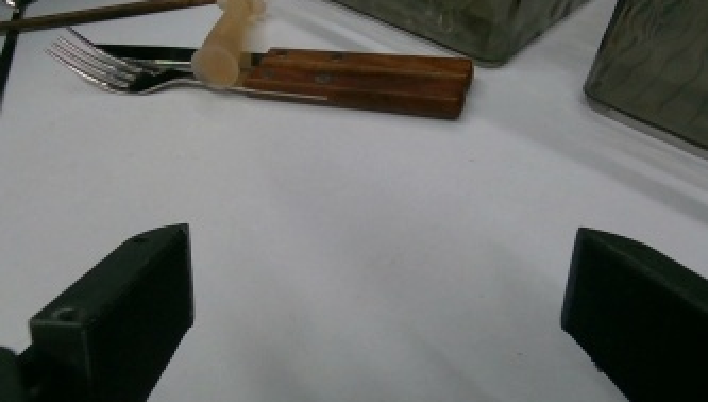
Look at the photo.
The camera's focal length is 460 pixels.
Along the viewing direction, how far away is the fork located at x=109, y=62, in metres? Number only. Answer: 0.242
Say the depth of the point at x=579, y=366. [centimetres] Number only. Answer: 12.7
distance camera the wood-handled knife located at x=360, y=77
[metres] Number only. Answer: 0.205
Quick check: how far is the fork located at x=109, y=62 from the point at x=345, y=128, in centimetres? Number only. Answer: 14.1
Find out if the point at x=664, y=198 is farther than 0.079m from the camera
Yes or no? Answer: Yes.
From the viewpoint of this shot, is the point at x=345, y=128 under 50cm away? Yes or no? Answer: Yes.
